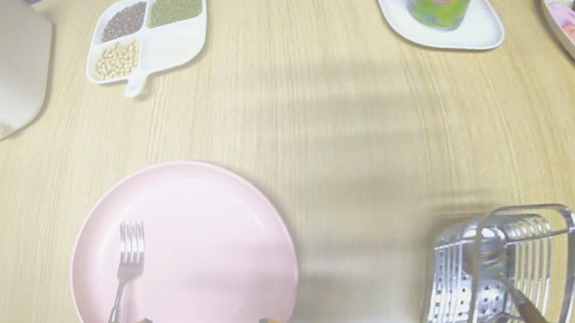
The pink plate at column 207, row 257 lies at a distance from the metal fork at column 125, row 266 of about 7.9 centimeters.
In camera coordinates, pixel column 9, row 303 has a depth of 29.4 centimeters.
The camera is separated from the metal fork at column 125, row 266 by 28.3 centimeters.
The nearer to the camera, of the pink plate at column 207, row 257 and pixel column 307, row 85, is the pink plate at column 207, row 257.
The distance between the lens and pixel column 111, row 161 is 33.8 centimeters.
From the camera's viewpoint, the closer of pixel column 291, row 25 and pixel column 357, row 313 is pixel column 357, row 313.
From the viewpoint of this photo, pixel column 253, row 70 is 34.9 centimeters away.
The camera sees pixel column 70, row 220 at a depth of 32.2 centimeters.
